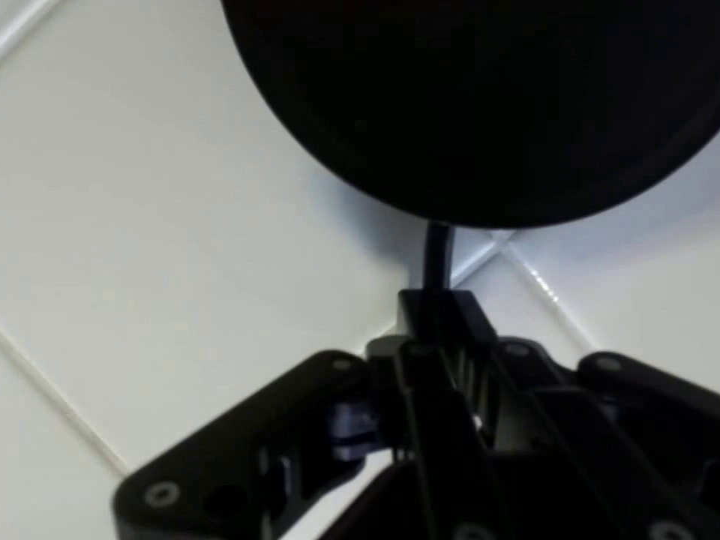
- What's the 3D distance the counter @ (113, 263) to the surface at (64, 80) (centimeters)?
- approximately 6.3 centimeters
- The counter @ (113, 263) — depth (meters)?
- approximately 0.186 meters
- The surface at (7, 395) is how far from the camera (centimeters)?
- approximately 19.1 centimeters
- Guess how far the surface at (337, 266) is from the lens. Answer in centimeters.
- approximately 18.6 centimeters
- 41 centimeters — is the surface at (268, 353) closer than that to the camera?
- yes
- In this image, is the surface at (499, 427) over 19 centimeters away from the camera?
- no
